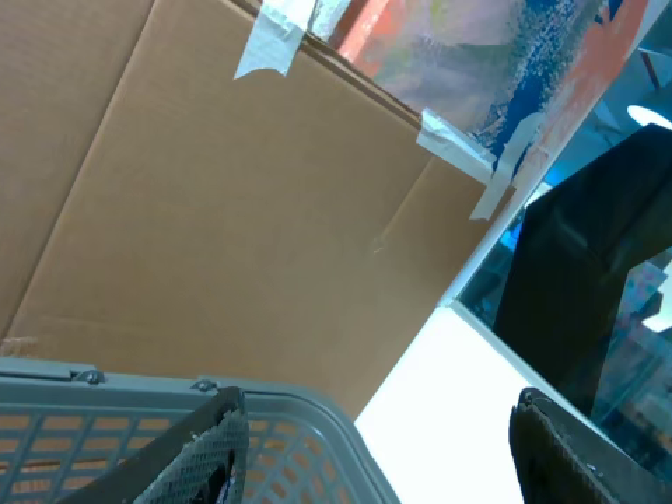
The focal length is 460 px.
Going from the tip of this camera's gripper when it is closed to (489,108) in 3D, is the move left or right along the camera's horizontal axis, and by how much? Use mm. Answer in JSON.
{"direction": "right", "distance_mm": 213}

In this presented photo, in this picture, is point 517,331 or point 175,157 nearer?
point 175,157

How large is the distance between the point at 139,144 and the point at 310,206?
0.207 m

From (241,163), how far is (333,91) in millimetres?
130

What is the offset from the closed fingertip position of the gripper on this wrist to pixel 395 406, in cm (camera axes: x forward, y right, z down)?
(76.0, 10.6, 26.0)

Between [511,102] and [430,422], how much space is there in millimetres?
550

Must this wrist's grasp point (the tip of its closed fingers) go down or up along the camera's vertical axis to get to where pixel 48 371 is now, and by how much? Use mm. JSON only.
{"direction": "down", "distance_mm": 59}

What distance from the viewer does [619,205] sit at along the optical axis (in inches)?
26.54

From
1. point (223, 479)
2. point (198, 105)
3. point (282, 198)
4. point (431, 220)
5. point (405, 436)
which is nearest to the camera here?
point (223, 479)

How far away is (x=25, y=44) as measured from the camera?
0.370 m

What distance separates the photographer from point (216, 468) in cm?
8.0

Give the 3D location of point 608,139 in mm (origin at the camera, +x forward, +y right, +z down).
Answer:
(714, 452, -187)

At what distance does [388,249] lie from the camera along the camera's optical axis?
0.685 metres

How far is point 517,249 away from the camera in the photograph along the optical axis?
0.778 metres

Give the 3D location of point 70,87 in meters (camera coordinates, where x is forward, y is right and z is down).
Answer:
(0.398, -0.220, -0.137)

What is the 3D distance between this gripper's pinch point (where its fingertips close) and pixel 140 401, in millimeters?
369

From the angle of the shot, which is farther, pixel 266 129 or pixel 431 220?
pixel 431 220

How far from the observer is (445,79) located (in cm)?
57.2

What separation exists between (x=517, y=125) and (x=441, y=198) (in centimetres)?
16.4

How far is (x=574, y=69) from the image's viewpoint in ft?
2.221

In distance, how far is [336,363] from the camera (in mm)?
767

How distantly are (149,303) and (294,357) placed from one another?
0.816 feet

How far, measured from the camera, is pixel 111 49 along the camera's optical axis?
396 mm

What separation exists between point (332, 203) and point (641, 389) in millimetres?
493

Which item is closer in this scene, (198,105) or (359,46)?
(198,105)

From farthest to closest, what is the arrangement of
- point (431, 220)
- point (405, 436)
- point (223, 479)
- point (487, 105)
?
point (405, 436)
point (431, 220)
point (487, 105)
point (223, 479)

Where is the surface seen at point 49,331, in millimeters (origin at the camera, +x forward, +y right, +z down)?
(504, -300, 84)
